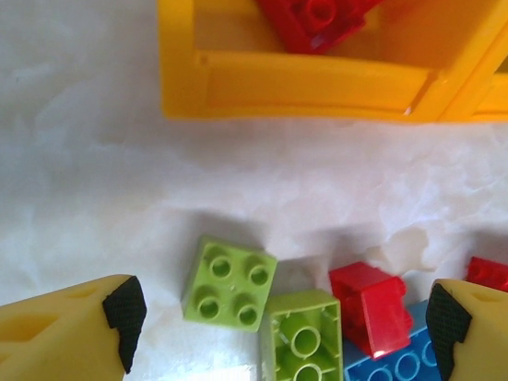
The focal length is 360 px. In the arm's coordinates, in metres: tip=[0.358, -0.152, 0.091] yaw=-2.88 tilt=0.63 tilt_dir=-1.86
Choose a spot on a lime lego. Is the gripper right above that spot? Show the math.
Lime lego: pixel (229, 281)
Going straight down, the gripper lands at: (234, 255)
Offset right in the picture: about -0.002 m
Offset up in the picture: about -0.010 m
Picture right, in the arm's axes = (cos(yaw), sin(yaw)) = (cos(-2.88), sin(-2.88)) = (-0.966, -0.259)
Picture up, in the arm's axes = (-sin(yaw), cos(yaw)) = (0.259, -0.966)
Move = offset right * picture right + offset up * picture up = -0.002 * (-0.966, -0.259) + (-0.010) * (0.259, -0.966) = (-0.001, 0.010) m
Target = tip + move = (0.358, -0.152) + (-0.001, 0.010) = (0.357, -0.142) m
Distance to move = sqrt((-0.001)^2 + 0.010^2) = 0.010 m
Lined up (within 0.02 m)? 0.010 < 0.02, so yes
